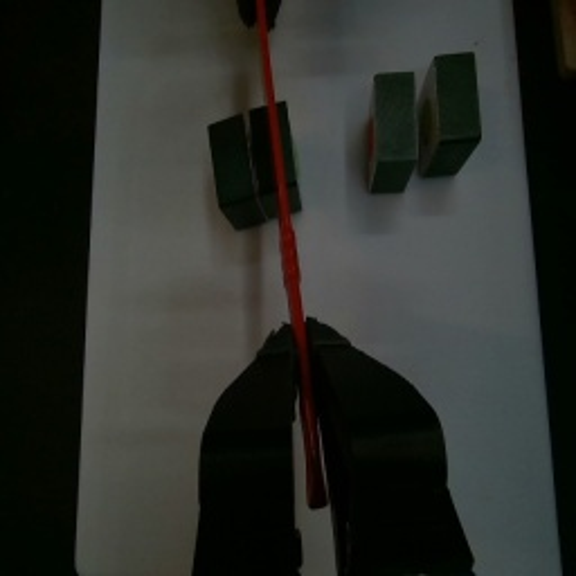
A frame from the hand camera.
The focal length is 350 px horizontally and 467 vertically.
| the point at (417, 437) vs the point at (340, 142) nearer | the point at (417, 437) |
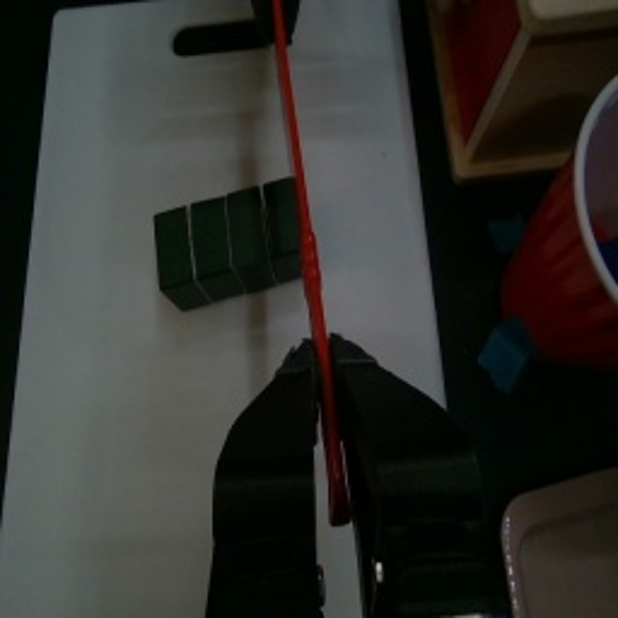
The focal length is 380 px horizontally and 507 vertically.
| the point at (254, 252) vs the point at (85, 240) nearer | the point at (254, 252) |
